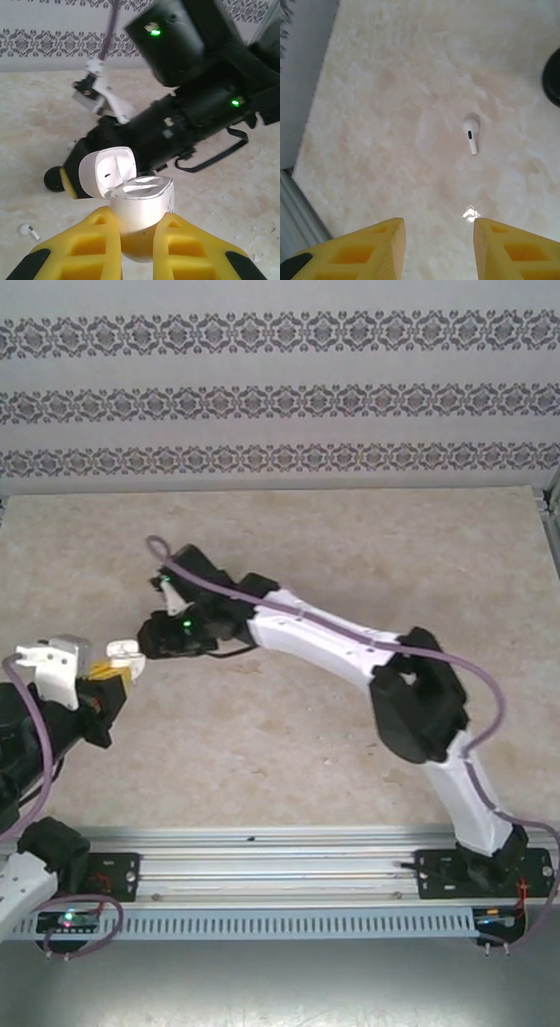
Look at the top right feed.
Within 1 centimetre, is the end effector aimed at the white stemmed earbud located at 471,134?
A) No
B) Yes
A)
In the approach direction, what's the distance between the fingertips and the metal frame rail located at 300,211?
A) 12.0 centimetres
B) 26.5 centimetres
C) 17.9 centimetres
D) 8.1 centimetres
B)
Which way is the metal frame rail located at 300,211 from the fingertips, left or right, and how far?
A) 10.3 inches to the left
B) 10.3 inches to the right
A)
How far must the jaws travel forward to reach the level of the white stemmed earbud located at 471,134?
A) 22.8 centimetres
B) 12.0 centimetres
B)
